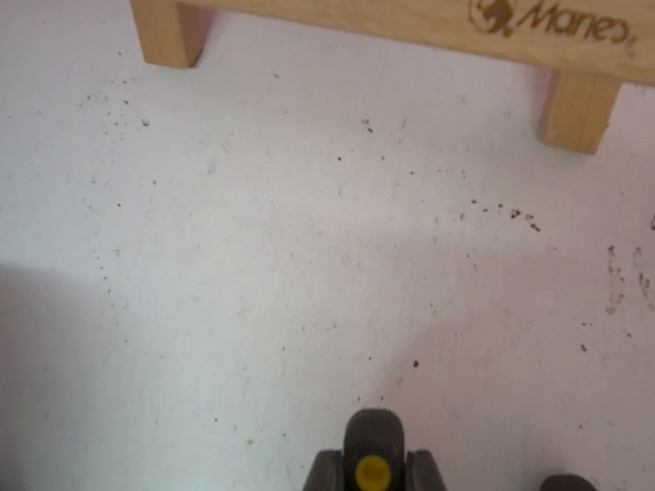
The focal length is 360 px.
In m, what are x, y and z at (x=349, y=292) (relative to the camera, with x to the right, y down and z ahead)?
(0.008, 0.015, 0.124)

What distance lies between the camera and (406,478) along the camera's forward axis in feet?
0.250

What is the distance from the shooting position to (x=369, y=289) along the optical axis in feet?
0.404

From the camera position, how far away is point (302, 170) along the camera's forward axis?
13.8cm

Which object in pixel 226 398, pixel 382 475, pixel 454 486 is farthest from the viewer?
pixel 226 398

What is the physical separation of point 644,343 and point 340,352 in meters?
0.100

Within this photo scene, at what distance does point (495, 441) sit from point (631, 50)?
0.107m

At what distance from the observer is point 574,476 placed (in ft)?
0.302

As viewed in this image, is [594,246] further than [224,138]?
No

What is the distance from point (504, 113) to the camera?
12.8 centimetres

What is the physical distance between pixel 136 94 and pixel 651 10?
0.170m

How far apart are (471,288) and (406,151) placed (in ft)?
0.172

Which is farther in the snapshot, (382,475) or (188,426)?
(188,426)

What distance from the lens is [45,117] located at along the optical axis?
6.52 inches

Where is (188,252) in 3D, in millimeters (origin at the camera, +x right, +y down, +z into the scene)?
(-48, 3, 139)

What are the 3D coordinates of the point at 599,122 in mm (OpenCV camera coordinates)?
(91, -38, 109)

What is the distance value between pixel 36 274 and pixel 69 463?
64mm

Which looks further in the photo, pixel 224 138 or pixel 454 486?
pixel 224 138

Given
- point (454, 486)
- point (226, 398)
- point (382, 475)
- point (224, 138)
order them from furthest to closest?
point (224, 138) → point (226, 398) → point (454, 486) → point (382, 475)

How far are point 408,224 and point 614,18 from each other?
0.245 feet

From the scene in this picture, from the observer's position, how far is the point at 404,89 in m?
0.138

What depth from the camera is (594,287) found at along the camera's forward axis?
0.355ft

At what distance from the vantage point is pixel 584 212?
114mm
